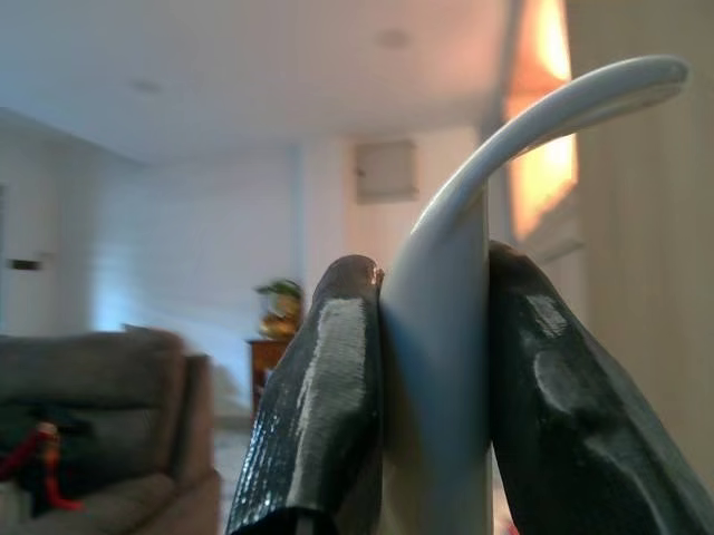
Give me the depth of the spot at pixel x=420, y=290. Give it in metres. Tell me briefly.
Looks like 0.072 meters.
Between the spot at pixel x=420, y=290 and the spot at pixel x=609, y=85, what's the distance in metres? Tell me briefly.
I'd say 0.041 meters.
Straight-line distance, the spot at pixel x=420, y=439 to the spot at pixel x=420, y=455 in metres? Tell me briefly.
Roughly 0.003 meters.
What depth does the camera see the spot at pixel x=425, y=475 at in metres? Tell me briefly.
Roughly 0.075 meters.
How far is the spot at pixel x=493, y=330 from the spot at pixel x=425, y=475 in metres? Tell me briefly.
About 0.027 meters apart.
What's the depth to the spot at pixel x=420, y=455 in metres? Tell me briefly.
Around 0.074 meters.
